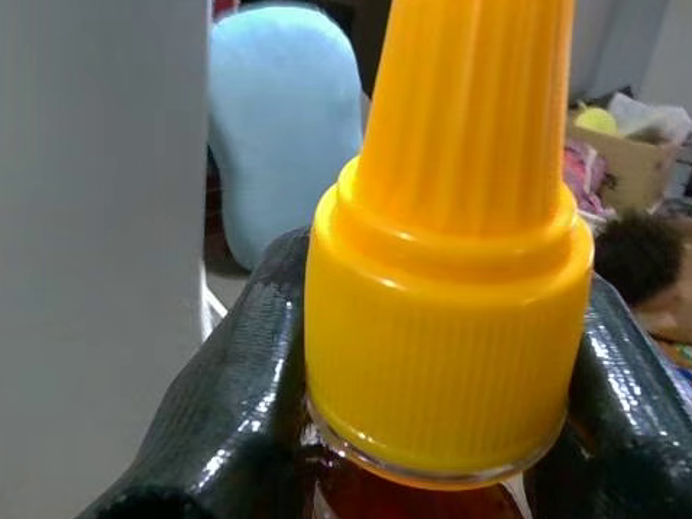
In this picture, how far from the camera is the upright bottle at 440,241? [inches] 2.2
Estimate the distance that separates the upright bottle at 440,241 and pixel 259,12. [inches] 36.9
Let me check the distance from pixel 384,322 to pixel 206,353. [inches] 0.8
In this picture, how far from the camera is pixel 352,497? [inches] 2.7
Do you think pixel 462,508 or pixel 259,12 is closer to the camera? pixel 462,508
